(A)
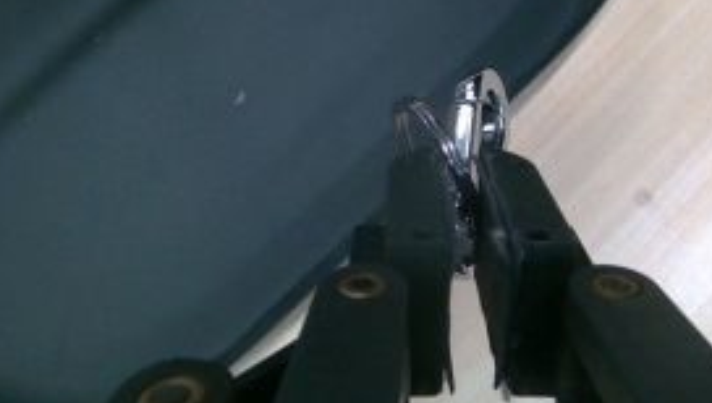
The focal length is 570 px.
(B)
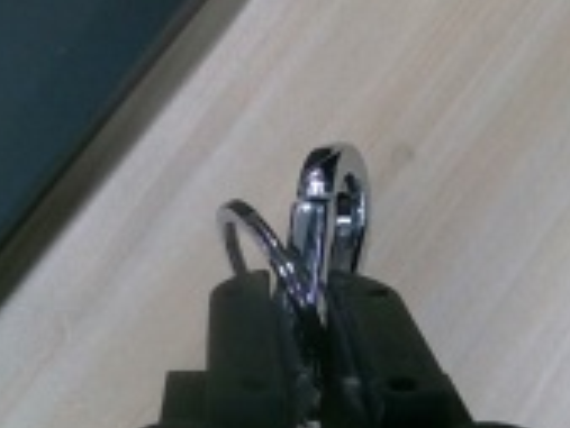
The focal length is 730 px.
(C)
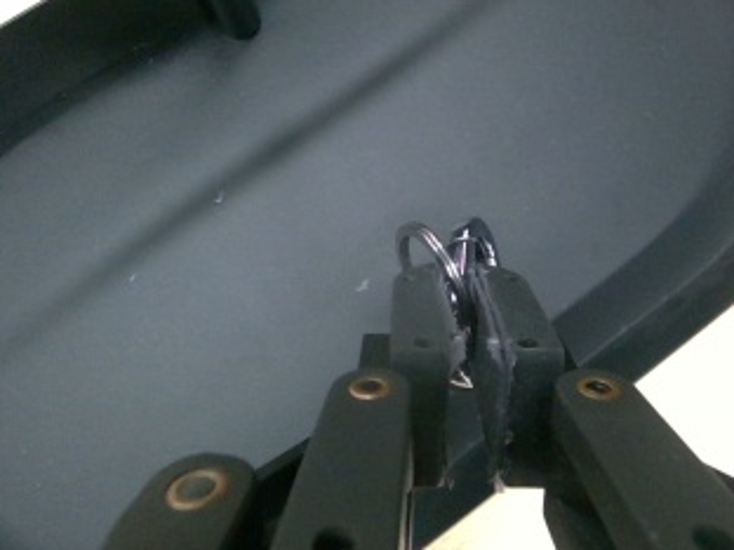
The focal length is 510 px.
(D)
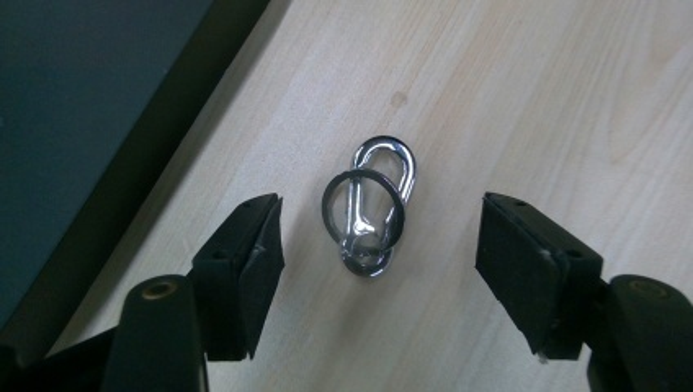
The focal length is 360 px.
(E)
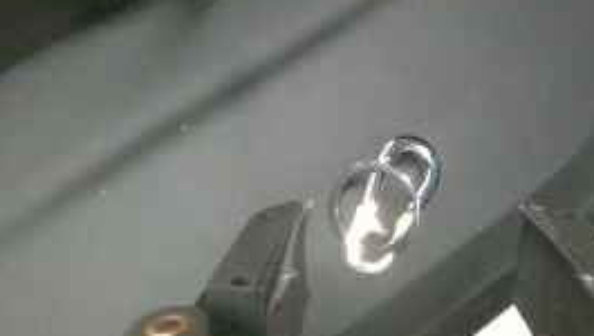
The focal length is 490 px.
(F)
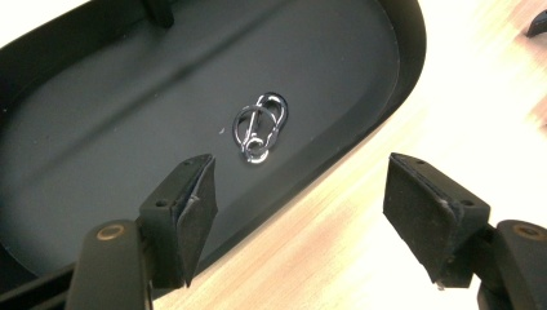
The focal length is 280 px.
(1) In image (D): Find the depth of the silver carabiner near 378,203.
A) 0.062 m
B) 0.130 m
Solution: B
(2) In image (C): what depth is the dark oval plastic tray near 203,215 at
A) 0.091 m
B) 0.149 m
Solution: B
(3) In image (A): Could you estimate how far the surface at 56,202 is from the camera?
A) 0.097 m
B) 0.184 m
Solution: B
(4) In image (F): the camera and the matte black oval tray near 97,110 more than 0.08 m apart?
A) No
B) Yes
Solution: B
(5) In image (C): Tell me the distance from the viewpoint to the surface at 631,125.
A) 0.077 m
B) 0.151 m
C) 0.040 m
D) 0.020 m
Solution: B
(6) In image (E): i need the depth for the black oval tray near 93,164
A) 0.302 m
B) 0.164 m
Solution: B
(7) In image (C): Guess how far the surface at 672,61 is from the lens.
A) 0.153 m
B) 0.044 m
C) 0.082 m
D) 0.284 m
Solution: A
